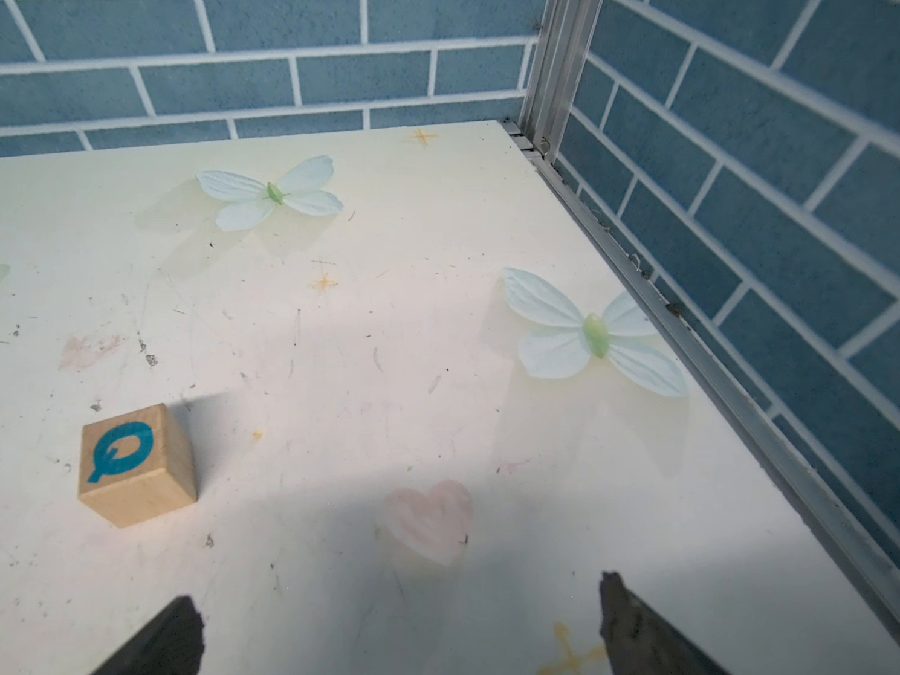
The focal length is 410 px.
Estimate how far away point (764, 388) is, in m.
0.258
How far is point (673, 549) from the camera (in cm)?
16.6
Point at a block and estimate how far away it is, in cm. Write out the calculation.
Pixel: (136, 477)
Endpoints: (118, 416), (148, 518)
Apparent span = sqrt((148 - 118)^2 + (518 - 416)^2) = 106 px
Actual span: about 3.9 cm
Depth = focal length * actual span / apparent span = 410 * 3.9 / 106 = 15.1 cm
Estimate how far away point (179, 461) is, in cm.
16.4
